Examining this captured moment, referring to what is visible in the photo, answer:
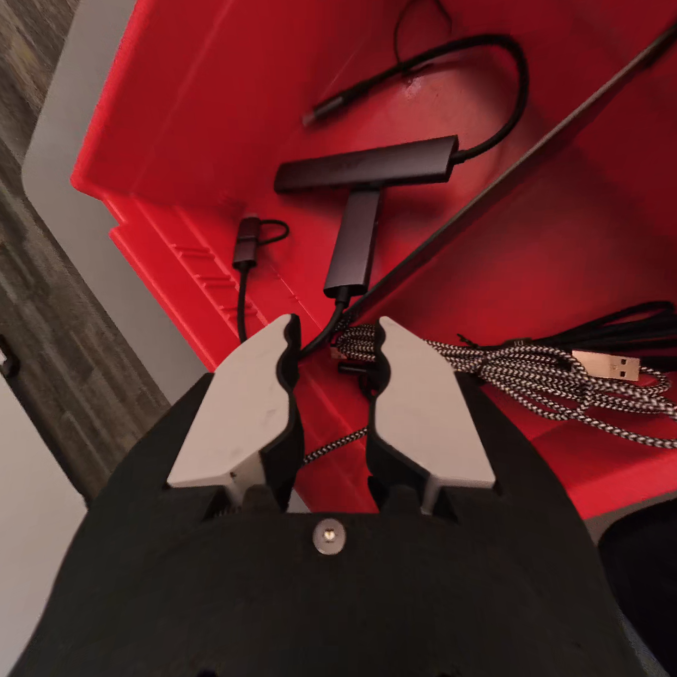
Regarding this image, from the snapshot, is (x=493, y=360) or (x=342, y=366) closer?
(x=493, y=360)

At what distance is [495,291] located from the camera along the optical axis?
0.176 metres

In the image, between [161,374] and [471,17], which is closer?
[471,17]

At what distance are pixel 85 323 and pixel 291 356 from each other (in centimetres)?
198.2

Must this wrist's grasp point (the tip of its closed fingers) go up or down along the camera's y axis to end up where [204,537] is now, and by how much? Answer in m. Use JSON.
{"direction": "down", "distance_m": 0.044}

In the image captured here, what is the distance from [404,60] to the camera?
0.171 m

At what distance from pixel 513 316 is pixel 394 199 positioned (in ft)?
0.350

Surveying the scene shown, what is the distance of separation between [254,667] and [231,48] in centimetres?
21.4

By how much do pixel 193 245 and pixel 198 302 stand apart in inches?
1.84

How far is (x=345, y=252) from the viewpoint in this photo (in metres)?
0.142

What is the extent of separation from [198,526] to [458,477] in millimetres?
53

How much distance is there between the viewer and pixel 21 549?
155.6 cm

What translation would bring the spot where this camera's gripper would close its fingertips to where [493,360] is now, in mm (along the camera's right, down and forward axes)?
(85, 21, 11)

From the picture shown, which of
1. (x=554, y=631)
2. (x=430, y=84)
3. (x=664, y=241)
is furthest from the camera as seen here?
(x=430, y=84)

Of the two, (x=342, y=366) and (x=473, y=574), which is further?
(x=342, y=366)

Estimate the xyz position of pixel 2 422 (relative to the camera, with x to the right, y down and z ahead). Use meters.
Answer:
(-2.113, 0.531, 1.785)

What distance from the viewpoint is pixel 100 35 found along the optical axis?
9.82 inches

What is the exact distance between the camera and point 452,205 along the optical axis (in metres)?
0.176

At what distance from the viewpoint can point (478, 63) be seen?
15.7 cm

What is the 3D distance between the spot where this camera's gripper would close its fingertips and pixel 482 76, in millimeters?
159

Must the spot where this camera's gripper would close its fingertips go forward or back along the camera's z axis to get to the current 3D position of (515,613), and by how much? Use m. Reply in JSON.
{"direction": "back", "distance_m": 0.102}

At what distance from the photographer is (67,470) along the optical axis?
1.892 m

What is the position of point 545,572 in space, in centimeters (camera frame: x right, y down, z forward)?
(3.5, 4.0, 4.9)

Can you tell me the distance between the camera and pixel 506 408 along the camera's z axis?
7.30 inches

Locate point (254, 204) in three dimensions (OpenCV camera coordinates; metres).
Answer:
(-0.066, -0.105, 0.222)

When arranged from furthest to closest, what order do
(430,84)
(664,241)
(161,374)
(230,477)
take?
(161,374) → (430,84) → (664,241) → (230,477)

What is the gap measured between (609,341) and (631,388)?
26 mm
